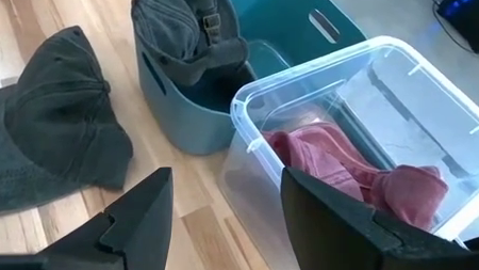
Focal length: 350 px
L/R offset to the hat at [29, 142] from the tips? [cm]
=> That's 18.2cm to the left.
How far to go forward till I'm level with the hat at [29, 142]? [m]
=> About 0.216m, forward only.
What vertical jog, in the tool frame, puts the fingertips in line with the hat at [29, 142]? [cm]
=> Move 8.4cm down.
